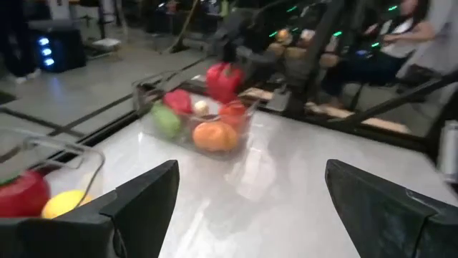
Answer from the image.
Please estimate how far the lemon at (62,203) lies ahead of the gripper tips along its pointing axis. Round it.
roughly 0.13 m
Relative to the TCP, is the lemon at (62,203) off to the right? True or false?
false
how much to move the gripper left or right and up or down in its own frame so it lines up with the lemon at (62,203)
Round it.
left by 0.21 m; down by 0.12 m
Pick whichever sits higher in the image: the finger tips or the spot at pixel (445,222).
the finger tips
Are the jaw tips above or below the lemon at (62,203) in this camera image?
above
